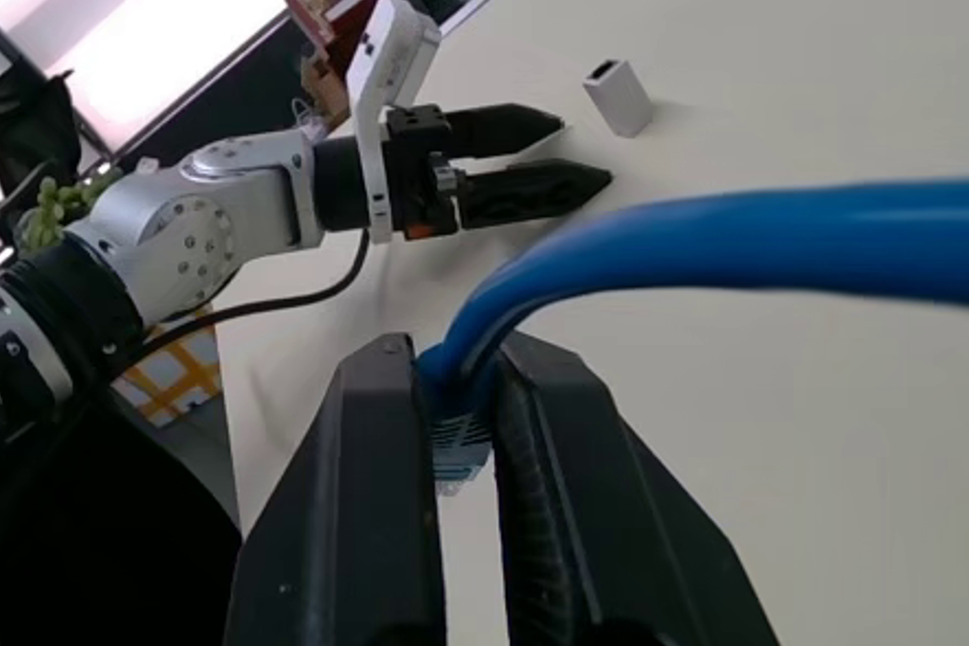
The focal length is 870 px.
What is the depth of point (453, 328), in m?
0.09
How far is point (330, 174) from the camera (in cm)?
43.6
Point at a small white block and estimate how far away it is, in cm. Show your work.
Position in the image: (618, 93)
Edge pixels: (601, 67), (641, 130)
Span in the image = sqrt((641 - 601)^2 + (130 - 67)^2) = 75 px
Real span ≈ 3.9 cm
Distance from the camera = focal length * real span / span in the image = 870 * 3.9 / 75 = 45.2 cm
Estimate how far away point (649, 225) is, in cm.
6.4
